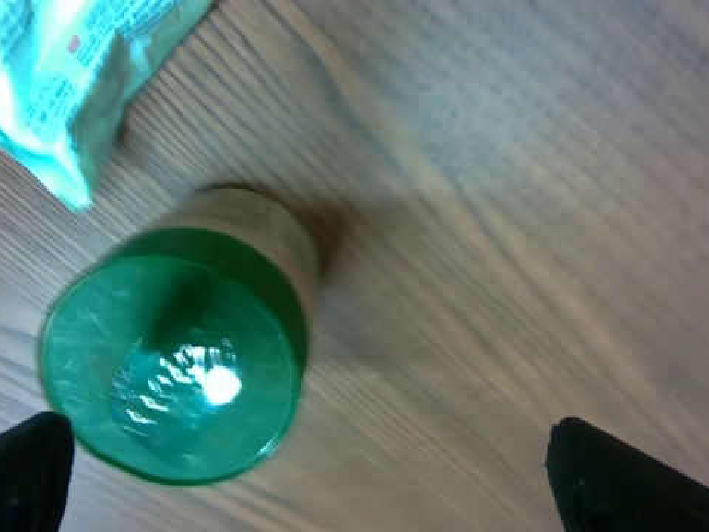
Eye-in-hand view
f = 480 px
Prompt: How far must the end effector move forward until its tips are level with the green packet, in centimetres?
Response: 8.8cm.

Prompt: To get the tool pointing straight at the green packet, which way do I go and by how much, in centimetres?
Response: 9.0cm to the left; 6.5cm up.

